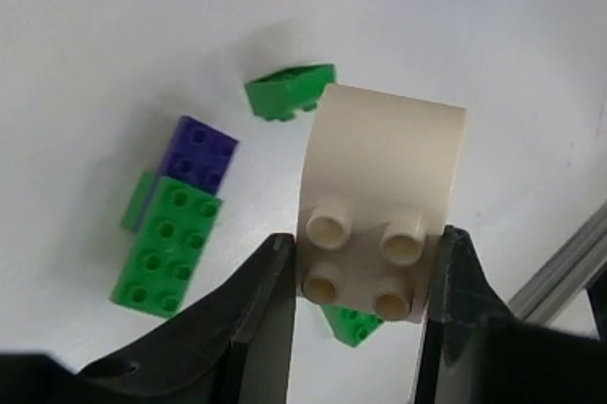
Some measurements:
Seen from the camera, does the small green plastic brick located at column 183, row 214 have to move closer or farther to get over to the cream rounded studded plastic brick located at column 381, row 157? closer
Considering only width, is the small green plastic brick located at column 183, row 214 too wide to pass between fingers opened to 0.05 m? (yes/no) No.
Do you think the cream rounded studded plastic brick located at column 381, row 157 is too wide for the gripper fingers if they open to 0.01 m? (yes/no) Yes.
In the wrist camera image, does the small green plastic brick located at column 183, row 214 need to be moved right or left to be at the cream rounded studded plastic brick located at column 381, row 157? right
